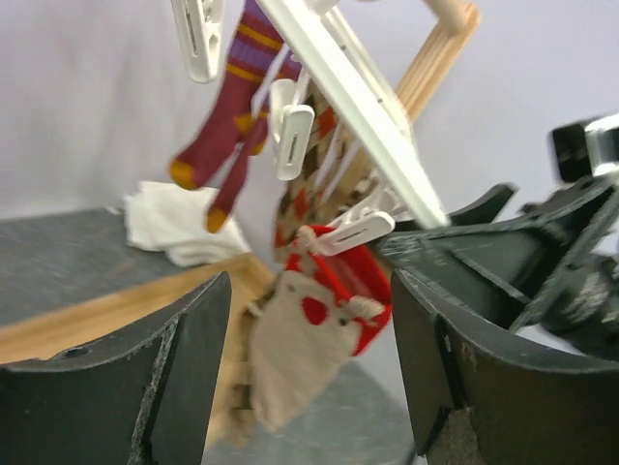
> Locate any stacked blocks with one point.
I don't see the stacked blocks anywhere in the frame.
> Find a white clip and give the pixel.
(354, 232)
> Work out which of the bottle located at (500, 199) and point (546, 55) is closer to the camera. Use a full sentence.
I don't see the bottle anywhere in the frame.
